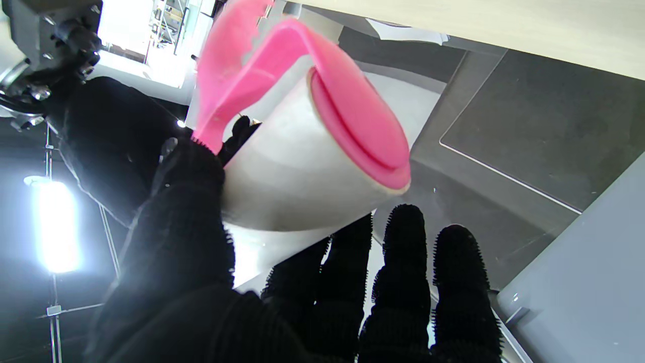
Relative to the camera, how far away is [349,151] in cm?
7.2

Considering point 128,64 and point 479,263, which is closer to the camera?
point 479,263

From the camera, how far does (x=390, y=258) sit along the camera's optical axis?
12.0cm

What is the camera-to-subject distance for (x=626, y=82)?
340 millimetres

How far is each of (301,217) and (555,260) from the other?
0.222 meters

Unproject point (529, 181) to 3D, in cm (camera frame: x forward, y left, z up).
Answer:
(39.3, -30.8, 1.0)

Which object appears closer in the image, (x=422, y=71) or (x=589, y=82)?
(x=589, y=82)

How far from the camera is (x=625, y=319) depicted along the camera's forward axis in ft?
0.491

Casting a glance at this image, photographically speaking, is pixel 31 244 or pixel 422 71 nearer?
pixel 422 71

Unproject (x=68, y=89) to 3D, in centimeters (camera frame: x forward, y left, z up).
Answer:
(17.9, 16.3, 6.5)

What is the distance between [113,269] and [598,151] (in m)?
3.468

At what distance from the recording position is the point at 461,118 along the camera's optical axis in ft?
1.546

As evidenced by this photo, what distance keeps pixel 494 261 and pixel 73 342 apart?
2888 mm

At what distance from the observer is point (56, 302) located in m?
2.178

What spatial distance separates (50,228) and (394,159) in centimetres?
341.2

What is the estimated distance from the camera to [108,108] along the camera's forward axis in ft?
0.592

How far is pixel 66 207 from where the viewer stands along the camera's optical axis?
9.606 feet

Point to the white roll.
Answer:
(297,172)
